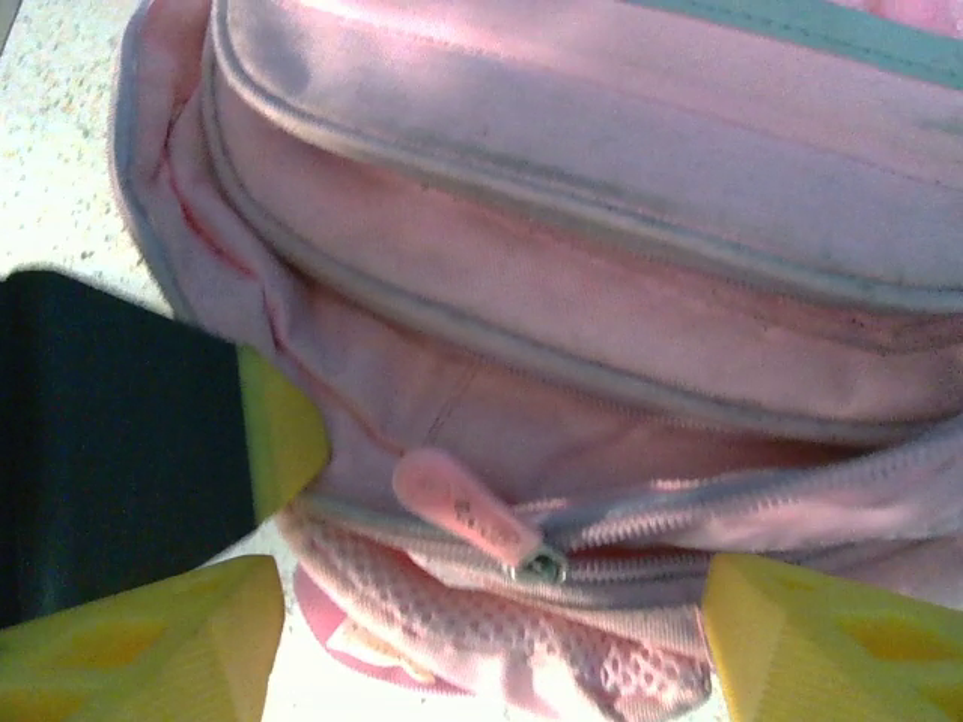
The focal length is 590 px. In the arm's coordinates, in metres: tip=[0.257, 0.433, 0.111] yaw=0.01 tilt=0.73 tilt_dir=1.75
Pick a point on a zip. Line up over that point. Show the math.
Zip: at (470, 513)
Going straight down, the gripper lands at: (511, 573)
Offset right in the picture ~ -0.008 m
Offset up in the picture ~ 0.011 m
Picture right, in the arm's axes = (cos(yaw), sin(yaw)) = (cos(0.01), sin(0.01)) = (1.000, 0.010)
Picture up, in the arm's axes = (-sin(yaw), cos(yaw)) = (-0.010, 1.000)
Move = offset right * picture right + offset up * picture up = -0.008 * (1.000, 0.010) + 0.011 * (-0.010, 1.000) = (-0.008, 0.011) m
New position = tip + move = (0.257, 0.433) + (-0.008, 0.011) = (0.249, 0.444) m
Length of the move = sqrt((-0.008)**2 + 0.011**2) = 0.014 m
Lined up before the move (within 0.02 m)? 0.014 < 0.02, so yes
